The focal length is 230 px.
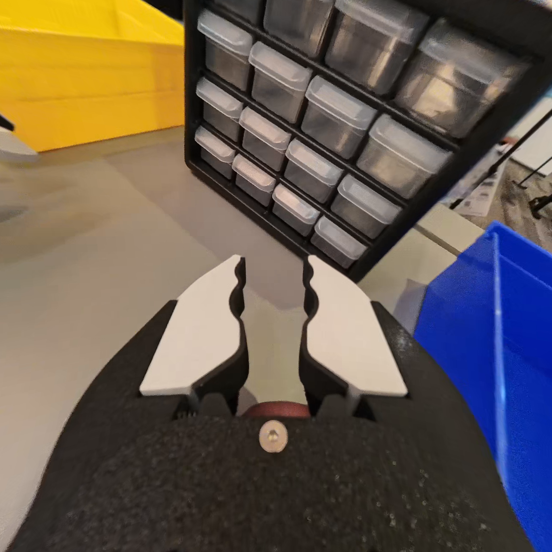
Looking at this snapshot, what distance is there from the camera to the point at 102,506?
4.0cm

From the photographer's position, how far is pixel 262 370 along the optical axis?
0.612 ft

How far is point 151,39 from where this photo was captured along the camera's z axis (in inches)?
14.27

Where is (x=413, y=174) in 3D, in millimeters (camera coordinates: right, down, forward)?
(104, -76, 175)

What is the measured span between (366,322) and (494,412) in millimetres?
84

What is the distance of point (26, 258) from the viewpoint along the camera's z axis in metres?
0.183

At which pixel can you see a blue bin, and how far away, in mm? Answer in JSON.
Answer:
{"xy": [492, 343], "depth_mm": 134}

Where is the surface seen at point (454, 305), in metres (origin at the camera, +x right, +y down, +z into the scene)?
(0.161, 0.027, 0.209)

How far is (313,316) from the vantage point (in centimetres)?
8.6

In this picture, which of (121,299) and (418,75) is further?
(121,299)

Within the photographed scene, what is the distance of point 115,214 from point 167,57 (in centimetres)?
21.6

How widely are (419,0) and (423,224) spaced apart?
0.366 meters

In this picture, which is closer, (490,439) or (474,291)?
(490,439)

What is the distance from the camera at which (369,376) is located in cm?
6.5

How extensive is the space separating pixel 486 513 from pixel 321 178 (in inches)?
8.24

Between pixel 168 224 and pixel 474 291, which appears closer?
pixel 474 291

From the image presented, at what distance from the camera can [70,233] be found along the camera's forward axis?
20.7 centimetres

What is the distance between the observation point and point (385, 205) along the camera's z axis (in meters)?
0.195
